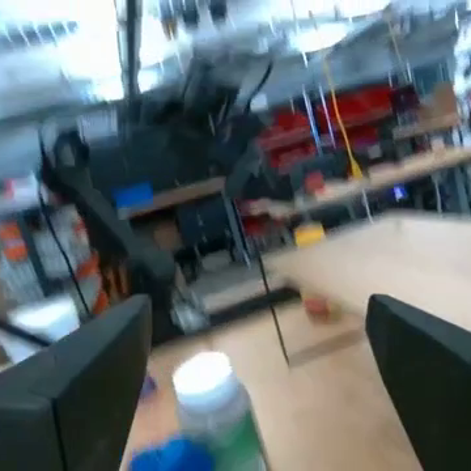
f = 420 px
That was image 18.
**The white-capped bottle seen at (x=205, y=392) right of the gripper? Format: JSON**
{"answer": false}

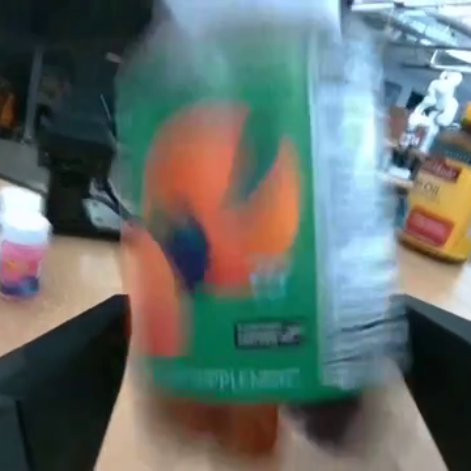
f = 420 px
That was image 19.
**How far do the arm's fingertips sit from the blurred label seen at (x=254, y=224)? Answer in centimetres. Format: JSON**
{"answer_cm": 4}

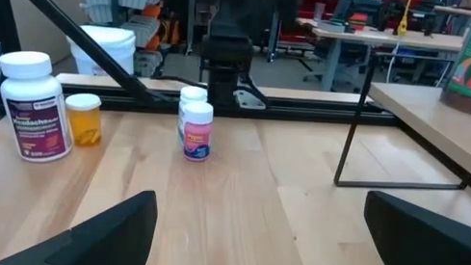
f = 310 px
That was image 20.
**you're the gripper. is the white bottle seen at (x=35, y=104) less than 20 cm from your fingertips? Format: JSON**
{"answer": false}

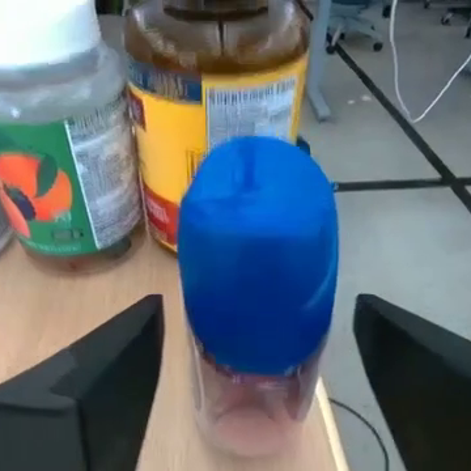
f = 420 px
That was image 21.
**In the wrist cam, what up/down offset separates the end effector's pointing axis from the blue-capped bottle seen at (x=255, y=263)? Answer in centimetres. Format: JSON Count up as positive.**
{"up_cm": 2}

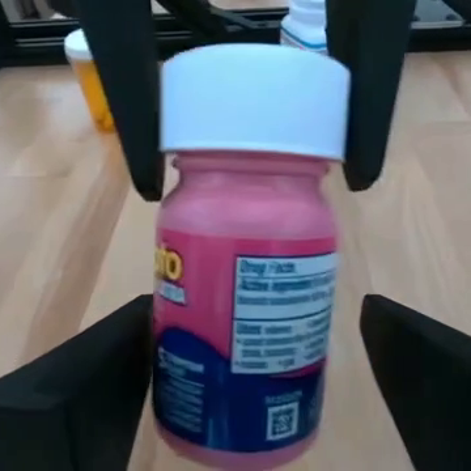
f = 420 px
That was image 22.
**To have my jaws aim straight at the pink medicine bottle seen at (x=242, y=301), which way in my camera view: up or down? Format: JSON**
{"answer": "up"}

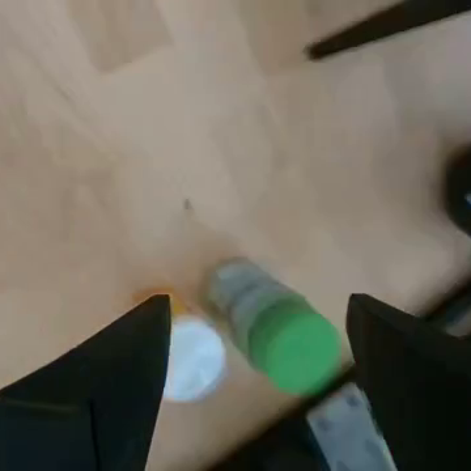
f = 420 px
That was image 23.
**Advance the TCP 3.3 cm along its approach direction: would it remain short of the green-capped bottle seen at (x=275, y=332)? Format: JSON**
{"answer": true}

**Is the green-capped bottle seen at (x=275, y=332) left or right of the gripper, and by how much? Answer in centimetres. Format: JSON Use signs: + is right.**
{"right_cm": 2}

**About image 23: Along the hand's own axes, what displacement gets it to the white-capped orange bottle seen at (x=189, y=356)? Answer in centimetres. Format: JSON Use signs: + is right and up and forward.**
{"right_cm": -3, "up_cm": -8, "forward_cm": 9}

